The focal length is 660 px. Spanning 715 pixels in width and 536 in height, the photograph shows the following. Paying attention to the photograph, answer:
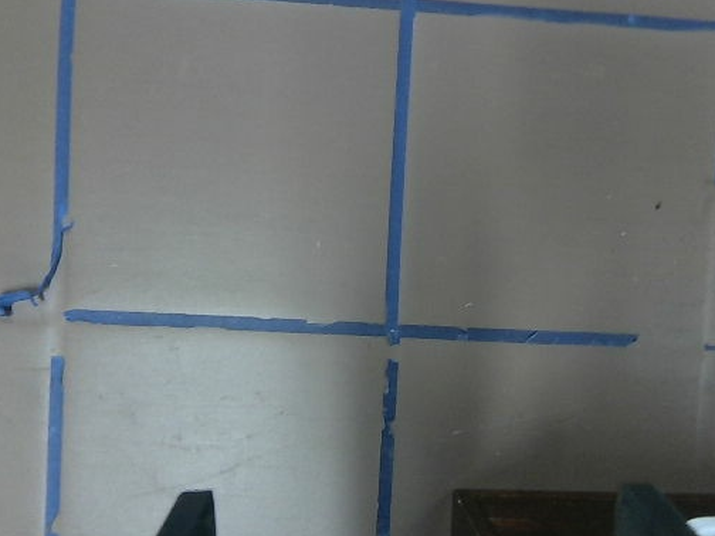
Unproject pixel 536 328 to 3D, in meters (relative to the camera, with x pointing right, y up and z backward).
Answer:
(0.133, -0.045, -0.489)

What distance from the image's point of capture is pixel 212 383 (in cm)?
47.9

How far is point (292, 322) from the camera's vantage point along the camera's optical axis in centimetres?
48.1

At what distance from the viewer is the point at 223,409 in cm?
48.0

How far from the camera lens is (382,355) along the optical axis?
1.590ft

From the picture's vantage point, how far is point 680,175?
1.610 feet

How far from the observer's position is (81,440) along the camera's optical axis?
476mm

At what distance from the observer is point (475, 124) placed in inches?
19.03

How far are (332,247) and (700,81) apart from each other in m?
0.30

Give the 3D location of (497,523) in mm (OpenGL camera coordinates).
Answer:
(90, -165, -424)

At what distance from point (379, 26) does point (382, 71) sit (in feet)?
0.11

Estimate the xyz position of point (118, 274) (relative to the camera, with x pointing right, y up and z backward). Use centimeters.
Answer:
(-17.2, -0.5, -47.4)

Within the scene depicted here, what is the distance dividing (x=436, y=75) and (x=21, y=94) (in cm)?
29.6

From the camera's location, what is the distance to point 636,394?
1.619ft

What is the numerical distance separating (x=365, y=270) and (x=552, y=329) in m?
0.15

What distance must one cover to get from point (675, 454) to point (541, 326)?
0.14 metres

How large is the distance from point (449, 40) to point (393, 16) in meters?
0.04

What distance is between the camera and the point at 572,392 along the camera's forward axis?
1.612ft
